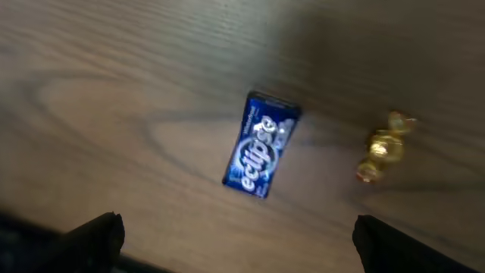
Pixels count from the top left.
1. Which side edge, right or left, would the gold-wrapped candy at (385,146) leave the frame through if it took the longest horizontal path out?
Left.
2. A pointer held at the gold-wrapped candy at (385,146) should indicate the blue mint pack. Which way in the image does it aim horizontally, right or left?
Left.
